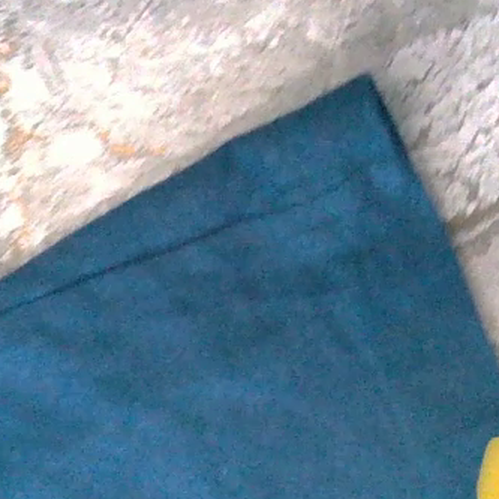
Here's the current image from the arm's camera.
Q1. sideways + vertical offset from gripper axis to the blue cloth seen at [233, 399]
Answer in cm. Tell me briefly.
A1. Go 0.8 centimetres right and 2.7 centimetres down.

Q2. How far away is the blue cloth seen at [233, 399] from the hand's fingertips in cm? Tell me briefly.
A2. The fingertips are 5.7 centimetres from the blue cloth.

